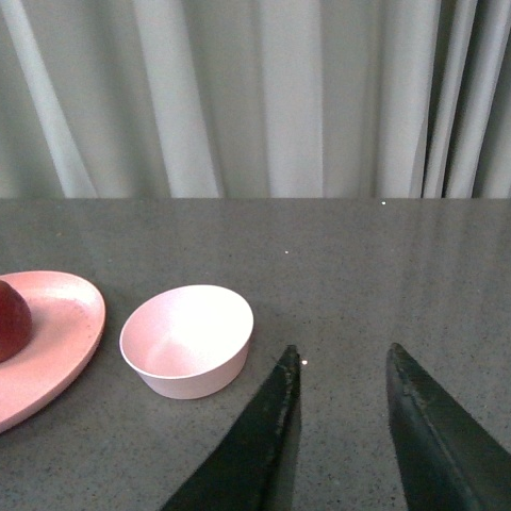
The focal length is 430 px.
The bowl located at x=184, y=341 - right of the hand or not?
no
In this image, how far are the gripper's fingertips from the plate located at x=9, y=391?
The fingertips are 40.0 centimeters from the plate located at x=9, y=391.
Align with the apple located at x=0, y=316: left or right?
It's left for the apple located at x=0, y=316.
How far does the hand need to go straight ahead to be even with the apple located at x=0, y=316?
23.2 centimeters from the fingertips.
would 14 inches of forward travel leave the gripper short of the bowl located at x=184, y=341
no
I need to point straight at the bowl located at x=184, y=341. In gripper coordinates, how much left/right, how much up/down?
To line the gripper up with the bowl located at x=184, y=341 in its own frame, it should move 13.4 centimeters left and 21.4 centimeters down.
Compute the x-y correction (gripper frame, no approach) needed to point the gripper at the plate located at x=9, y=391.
The in-plane displacement from the gripper axis to the plate located at x=9, y=391 amounts to 27.6 centimeters left and 21.9 centimeters down.
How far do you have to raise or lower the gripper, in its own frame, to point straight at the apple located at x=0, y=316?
The TCP, moving up or down in the gripper's frame to center on the apple located at x=0, y=316, needs to go 16.9 centimeters down.
